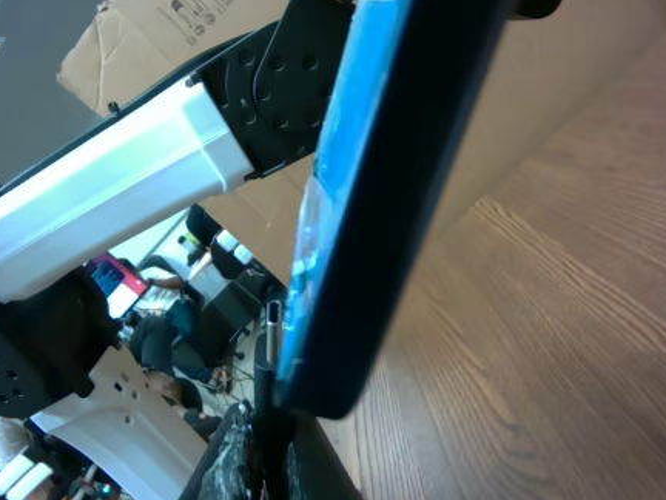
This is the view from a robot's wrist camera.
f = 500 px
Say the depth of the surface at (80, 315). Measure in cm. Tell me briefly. Roughly 33.1 cm.
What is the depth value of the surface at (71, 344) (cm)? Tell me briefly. 31.5 cm.
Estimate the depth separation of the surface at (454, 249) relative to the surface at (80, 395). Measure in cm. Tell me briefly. About 51.9 cm further away.
